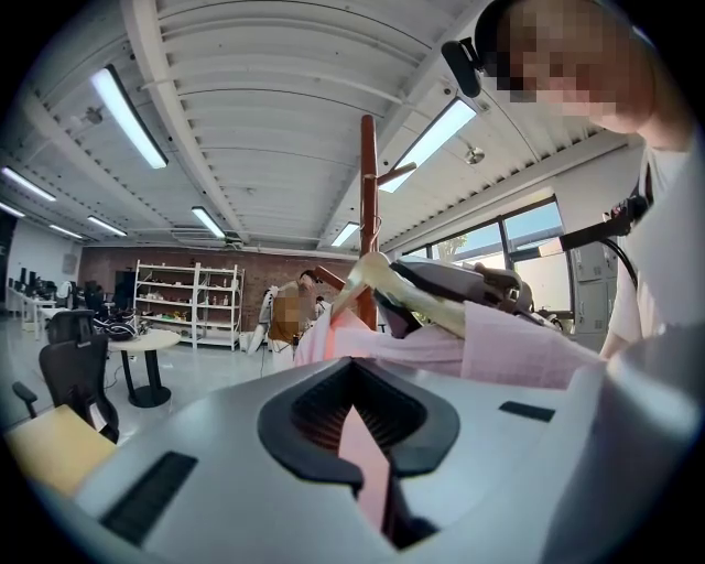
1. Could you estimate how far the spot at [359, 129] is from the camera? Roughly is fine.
131 centimetres
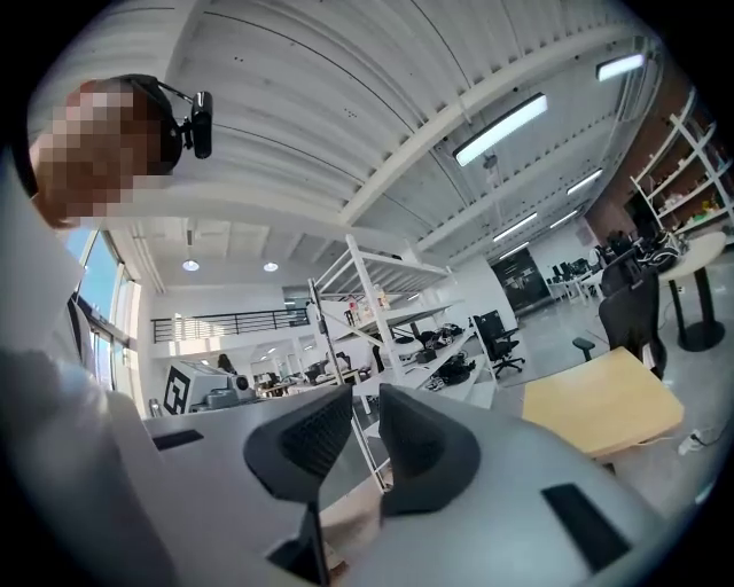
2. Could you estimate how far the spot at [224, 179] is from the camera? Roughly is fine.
112 centimetres
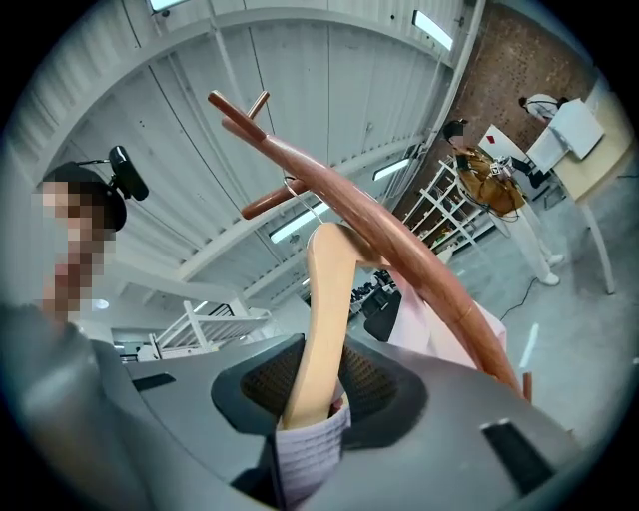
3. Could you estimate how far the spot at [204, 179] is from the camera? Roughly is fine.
118 centimetres
